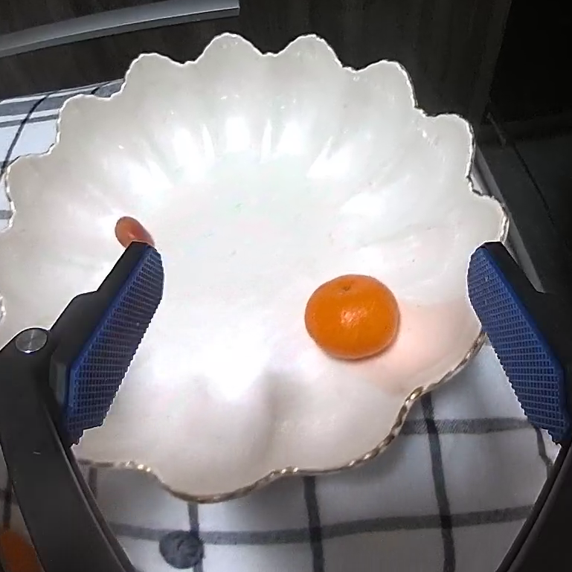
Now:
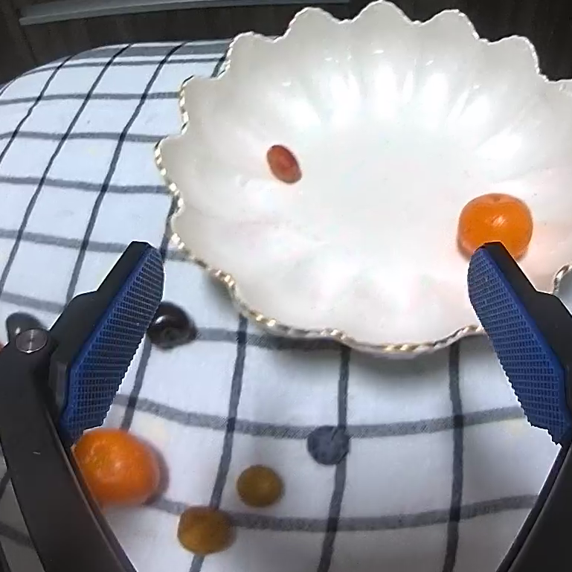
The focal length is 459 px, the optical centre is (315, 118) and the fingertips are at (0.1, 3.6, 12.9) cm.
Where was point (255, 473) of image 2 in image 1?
out of view
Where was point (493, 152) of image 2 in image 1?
[362, 207]
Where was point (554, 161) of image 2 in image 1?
[431, 220]
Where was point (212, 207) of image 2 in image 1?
[42, 307]
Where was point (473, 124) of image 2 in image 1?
[339, 175]
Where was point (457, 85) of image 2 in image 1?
[321, 128]
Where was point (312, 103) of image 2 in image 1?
[160, 163]
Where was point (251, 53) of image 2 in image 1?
[81, 116]
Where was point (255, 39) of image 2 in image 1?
[86, 100]
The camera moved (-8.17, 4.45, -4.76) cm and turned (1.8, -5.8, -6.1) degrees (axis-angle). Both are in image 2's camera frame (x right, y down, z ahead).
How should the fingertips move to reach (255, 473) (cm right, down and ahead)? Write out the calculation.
In image 1: out of view, so can't triangulate
Depth ≈ 17.1 cm
Right of the camera ≈ -2.9 cm
Down from the camera ≈ 17.1 cm
From the fingertips = (right, down, depth) − fingertips = (-2.9, 17.1, 17.1) − (0.1, 3.6, 12.9) = (-3.0, 13.5, 4.2) cm
Between the fingers? no
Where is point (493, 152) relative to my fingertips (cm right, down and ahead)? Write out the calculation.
In image 1: (362, 207)
Lens distortion: too large to triangulate
Depth ≈ 33.0 cm
Right of the camera ≈ 13.5 cm
Down from the camera ≈ 2.5 cm
From the fingertips = (right, down, depth) − fingertips = (13.5, 2.5, 33.0) − (0.1, 3.6, 12.9) = (13.4, -1.1, 20.1) cm
Between the fingers? no
